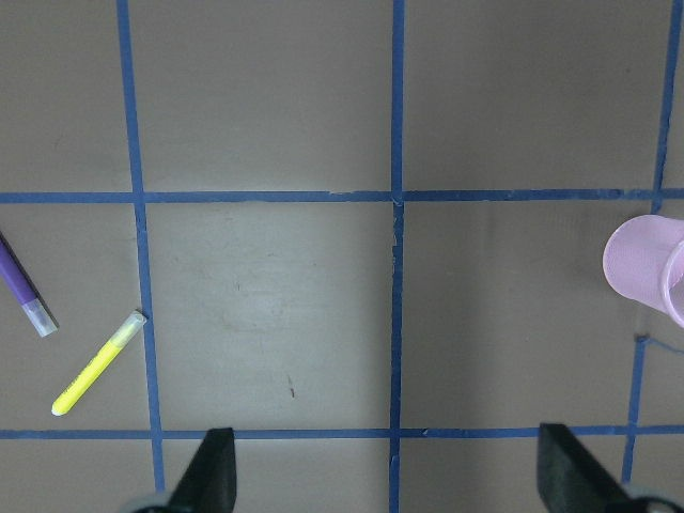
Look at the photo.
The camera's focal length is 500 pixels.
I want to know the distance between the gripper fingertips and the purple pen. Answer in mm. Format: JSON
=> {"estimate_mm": 449}
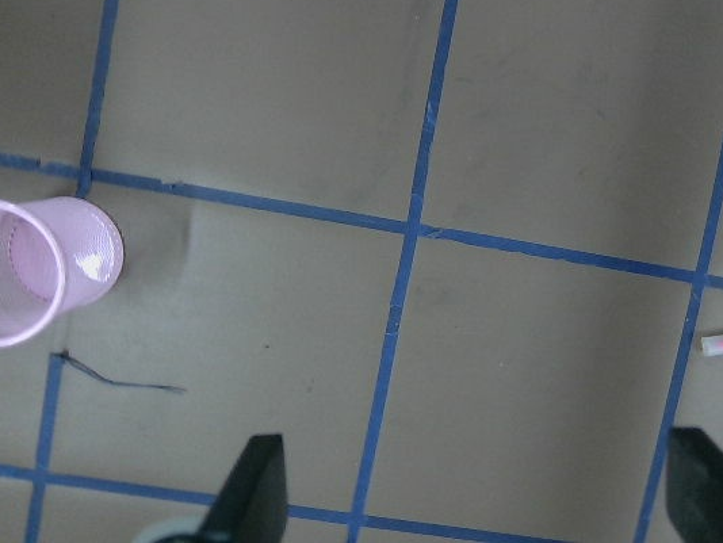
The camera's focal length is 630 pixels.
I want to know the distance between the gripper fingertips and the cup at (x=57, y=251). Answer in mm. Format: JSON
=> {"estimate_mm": 319}
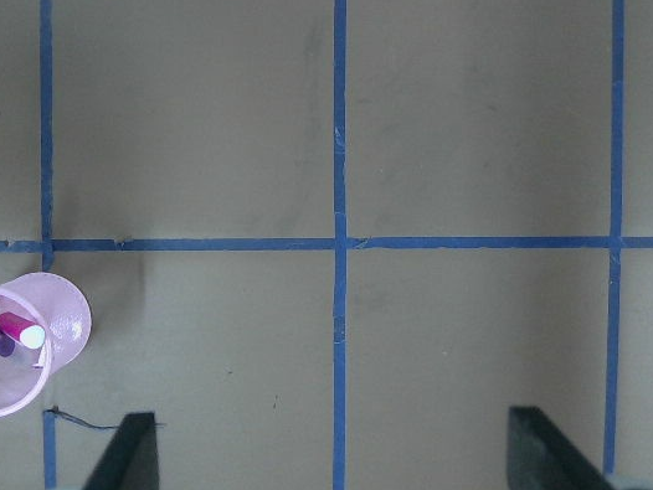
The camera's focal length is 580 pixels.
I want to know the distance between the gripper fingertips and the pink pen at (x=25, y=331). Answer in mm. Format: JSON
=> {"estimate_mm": 291}
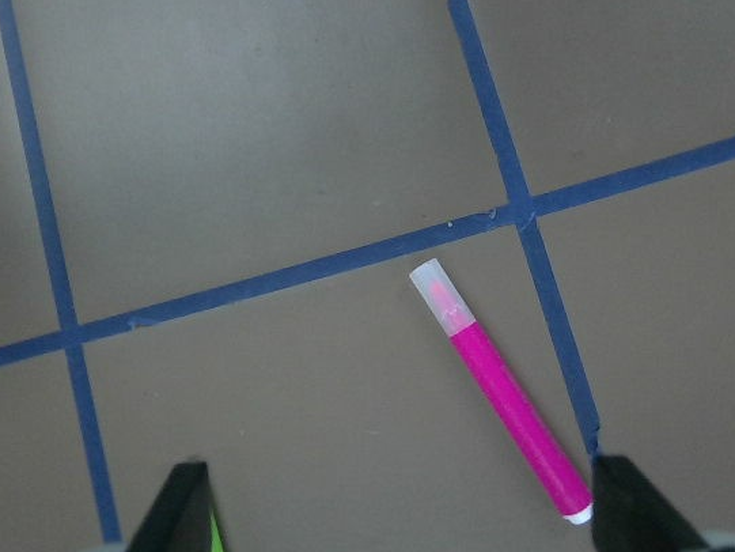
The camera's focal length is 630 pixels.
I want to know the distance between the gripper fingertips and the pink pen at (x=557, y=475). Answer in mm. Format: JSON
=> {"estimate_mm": 148}
